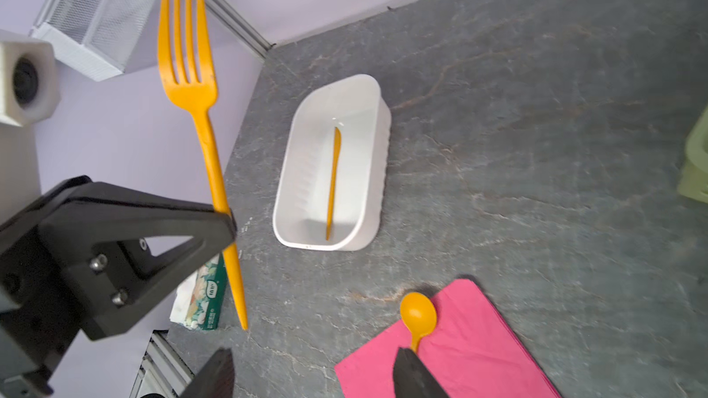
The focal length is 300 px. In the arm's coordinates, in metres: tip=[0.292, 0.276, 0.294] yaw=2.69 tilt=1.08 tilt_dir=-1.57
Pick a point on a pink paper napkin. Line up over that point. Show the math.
Pink paper napkin: pixel (477, 361)
Going straight down, the gripper lands at: (493, 353)
Error right in the image ≈ -0.015 m
Error up in the image ≈ -0.006 m
Image right, in the arm's axes = (cos(yaw), sin(yaw)) = (cos(2.69), sin(2.69)) = (-0.900, 0.436)
Image up, in the arm's axes = (-sin(yaw), cos(yaw)) = (-0.436, -0.900)
Move = error right × image right + error up × image up = -0.015 × (-0.900, 0.436) + (-0.006) × (-0.436, -0.900) = (0.016, -0.001) m
Goal = tip + move = (0.292, 0.276) + (0.016, -0.001) = (0.308, 0.275) m
Distance to move = √(0.016² + (-0.001)²) = 0.016 m
Already lined up (within 0.02 m)? 0.016 < 0.02, so yes
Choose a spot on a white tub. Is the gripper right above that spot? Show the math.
White tub: pixel (345, 104)
Going straight down, the gripper lands at: (493, 353)
Error right in the image ≈ -0.130 m
Error up in the image ≈ 0.347 m
Image right, in the arm's axes = (cos(yaw), sin(yaw)) = (cos(2.69), sin(2.69)) = (-0.900, 0.436)
Image up, in the arm's axes = (-sin(yaw), cos(yaw)) = (-0.436, -0.900)
Move = error right × image right + error up × image up = -0.130 × (-0.900, 0.436) + 0.347 × (-0.436, -0.900) = (-0.034, -0.369) m
Goal = tip + move = (0.292, 0.276) + (-0.034, -0.369) = (0.258, -0.093) m
Distance to move = √((-0.034)² + (-0.369)²) = 0.371 m
Lined up (within 0.02 m)? 0.371 ≥ 0.02, so no
